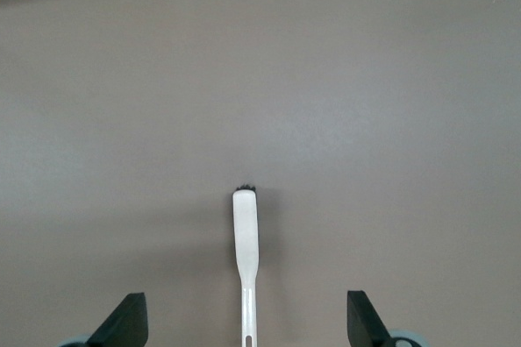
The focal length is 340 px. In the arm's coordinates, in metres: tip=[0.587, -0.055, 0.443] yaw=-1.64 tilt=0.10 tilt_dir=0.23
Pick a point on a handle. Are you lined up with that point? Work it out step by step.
Handle: pixel (248, 291)
Going straight down, the gripper lands at: (268, 202)
Gap right in the picture ≈ -0.036 m
Gap up in the picture ≈ -0.145 m
Picture right, in the arm's axes = (cos(yaw), sin(yaw)) = (cos(-1.64), sin(-1.64)) = (-0.069, -0.998)
Picture up, in the arm's axes = (-sin(yaw), cos(yaw)) = (0.998, -0.069)
Move = gap right * picture right + gap up * picture up = -0.036 * (-0.069, -0.998) + (-0.145) * (0.998, -0.069) = (-0.142, 0.046) m
Goal = tip + move = (0.587, -0.055) + (-0.142, 0.046) = (0.445, -0.009) m
Length of the move = sqrt((-0.142)^2 + 0.046^2) = 0.149 m
Lined up (within 0.02 m)? 0.149 >= 0.02, so no
